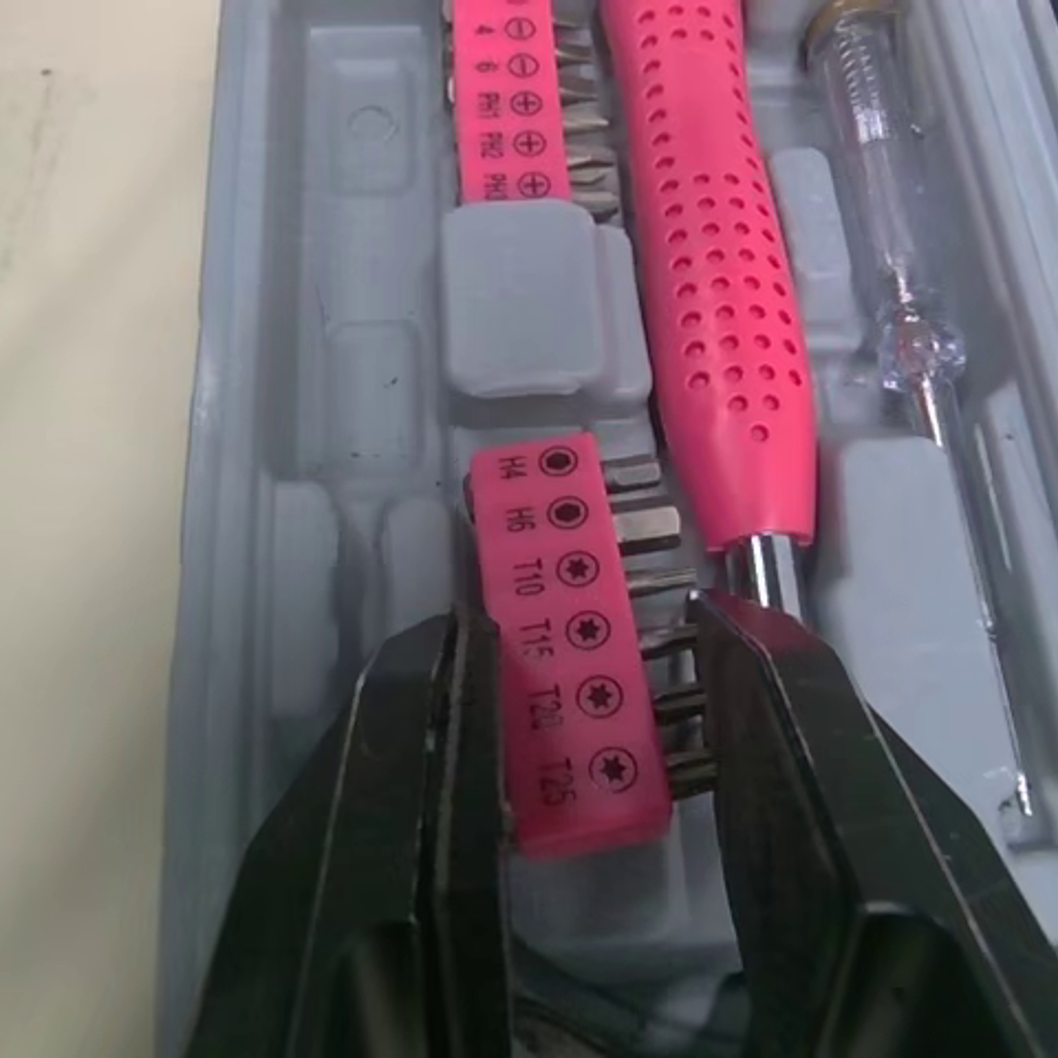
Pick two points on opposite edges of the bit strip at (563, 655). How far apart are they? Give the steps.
Actual span ≈ 4.7 cm
Edge pixels: (526, 441), (598, 849)
Apparent span = √((598 − 526)² + (849 − 441)²) = 414 px
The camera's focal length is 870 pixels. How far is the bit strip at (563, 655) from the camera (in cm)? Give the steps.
Distance from the camera = focal length × actual span ÷ apparent span = 870 × 4.7 ÷ 414 = 9.9 cm
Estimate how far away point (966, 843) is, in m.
0.061
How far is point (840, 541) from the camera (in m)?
0.112
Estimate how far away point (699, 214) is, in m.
0.123
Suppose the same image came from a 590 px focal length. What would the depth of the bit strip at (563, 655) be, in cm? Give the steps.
Distance from the camera = focal length × actual span ÷ apparent span = 590 × 4.7 ÷ 414 = 6.7 cm
